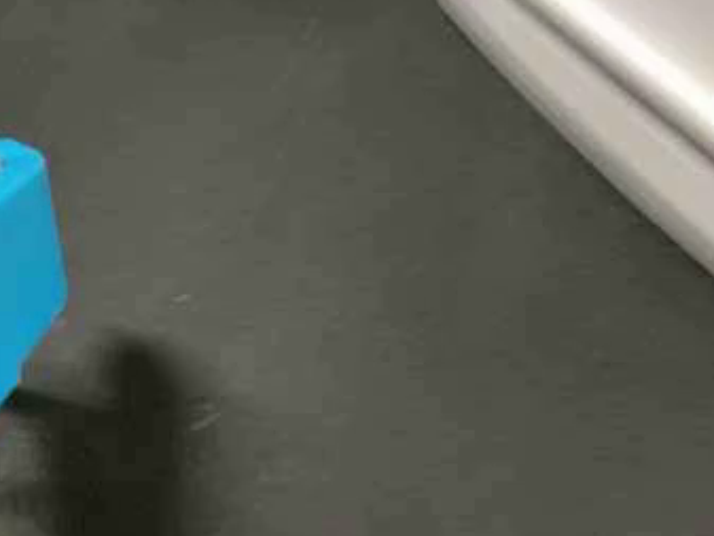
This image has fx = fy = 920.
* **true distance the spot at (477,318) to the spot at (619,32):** 4in
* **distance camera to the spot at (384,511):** 8in
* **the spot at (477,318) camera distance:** 9in
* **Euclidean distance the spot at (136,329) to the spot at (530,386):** 4in
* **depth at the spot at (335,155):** 11in
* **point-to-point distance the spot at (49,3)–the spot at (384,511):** 9in
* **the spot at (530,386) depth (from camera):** 9in
